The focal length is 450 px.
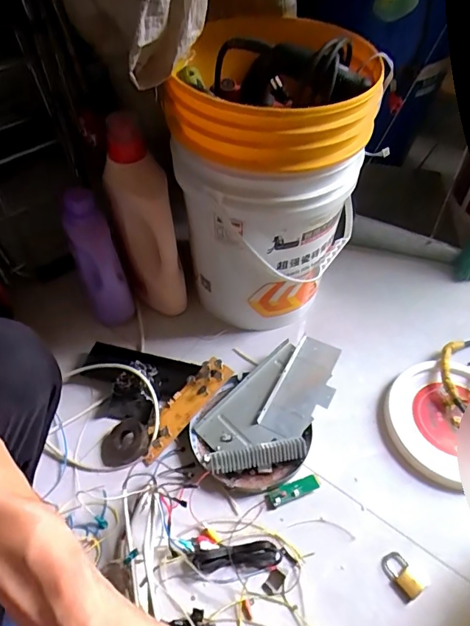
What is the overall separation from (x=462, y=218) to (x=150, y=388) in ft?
2.81

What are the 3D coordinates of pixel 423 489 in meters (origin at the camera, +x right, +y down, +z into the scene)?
(0.306, 0.286, 0.731)

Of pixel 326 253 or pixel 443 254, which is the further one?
pixel 443 254

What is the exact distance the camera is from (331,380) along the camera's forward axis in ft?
2.61

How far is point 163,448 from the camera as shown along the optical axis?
735 mm

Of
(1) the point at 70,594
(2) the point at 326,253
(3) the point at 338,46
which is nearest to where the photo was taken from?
(1) the point at 70,594

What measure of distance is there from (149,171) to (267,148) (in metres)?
0.25

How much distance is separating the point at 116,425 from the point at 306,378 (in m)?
0.34

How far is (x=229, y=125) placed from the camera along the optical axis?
21.32 inches

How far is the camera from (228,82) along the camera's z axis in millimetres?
679

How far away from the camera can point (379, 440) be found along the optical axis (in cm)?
77.5

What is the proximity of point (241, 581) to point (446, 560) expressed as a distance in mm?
298

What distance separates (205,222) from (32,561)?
56.1cm

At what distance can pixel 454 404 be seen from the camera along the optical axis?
0.78 metres

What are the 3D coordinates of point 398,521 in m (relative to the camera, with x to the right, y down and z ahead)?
(0.250, 0.318, 0.690)

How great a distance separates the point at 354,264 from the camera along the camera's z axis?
1.00 m

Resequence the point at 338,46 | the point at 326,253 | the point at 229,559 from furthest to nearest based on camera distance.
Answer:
the point at 326,253 > the point at 229,559 > the point at 338,46

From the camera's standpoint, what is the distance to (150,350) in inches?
34.37

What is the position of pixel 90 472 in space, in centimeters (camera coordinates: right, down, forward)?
(-23.9, 26.4, 74.5)

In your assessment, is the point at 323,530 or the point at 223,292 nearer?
the point at 323,530

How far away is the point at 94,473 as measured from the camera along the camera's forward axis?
74.5cm

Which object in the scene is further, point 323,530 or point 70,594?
point 323,530

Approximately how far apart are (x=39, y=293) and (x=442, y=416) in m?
0.76
